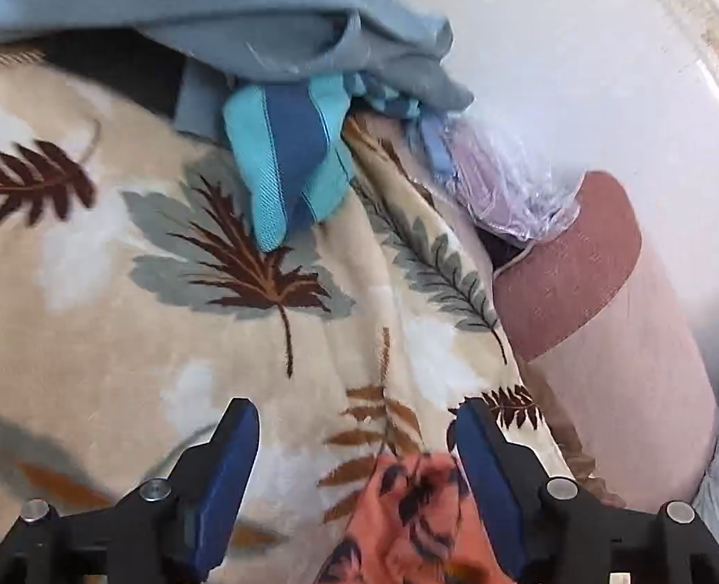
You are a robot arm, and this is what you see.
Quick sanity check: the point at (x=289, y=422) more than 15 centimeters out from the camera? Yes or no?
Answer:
yes
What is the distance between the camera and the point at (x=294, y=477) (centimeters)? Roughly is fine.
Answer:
Approximately 21 centimeters.
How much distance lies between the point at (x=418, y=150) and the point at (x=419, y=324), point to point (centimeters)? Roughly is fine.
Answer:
About 22 centimeters apart.
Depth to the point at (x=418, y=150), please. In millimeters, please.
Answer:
Approximately 472 millimeters.
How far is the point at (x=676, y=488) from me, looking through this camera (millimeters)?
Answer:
It's roughly 508 millimeters from the lens.
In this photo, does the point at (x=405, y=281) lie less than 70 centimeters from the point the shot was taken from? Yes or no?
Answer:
yes
